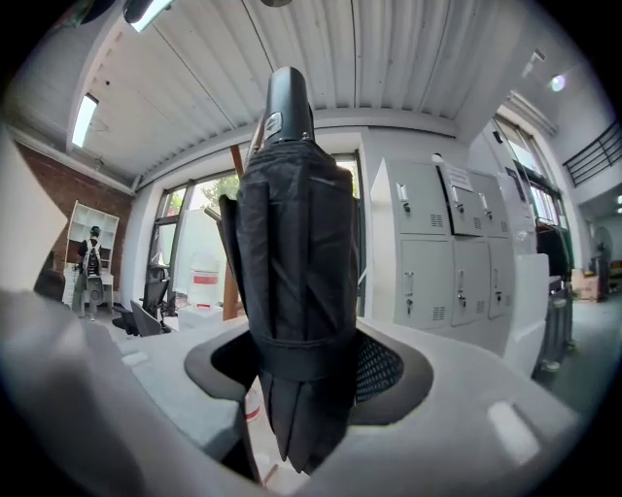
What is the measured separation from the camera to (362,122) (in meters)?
1.18

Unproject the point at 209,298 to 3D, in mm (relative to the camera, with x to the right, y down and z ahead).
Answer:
(-769, 411, 988)

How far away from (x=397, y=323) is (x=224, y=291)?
671mm

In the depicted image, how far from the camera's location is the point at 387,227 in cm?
71.0

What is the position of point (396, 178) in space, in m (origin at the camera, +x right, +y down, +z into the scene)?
(0.453, -0.350, 0.653)

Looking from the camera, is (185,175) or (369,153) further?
(185,175)

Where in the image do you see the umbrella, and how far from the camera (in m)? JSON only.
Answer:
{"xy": [296, 292], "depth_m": 0.056}

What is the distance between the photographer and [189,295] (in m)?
0.94

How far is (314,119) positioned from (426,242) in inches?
58.40

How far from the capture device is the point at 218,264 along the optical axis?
1081 millimetres

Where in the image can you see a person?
[92, 267]

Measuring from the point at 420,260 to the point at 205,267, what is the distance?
4.468 feet

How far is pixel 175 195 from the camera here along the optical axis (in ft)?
6.86

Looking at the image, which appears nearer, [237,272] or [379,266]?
[237,272]

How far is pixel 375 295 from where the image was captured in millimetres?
873

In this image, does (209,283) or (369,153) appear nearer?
(209,283)

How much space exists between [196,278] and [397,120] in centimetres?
229.9

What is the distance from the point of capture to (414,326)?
1.716 feet

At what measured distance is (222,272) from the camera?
1144 mm
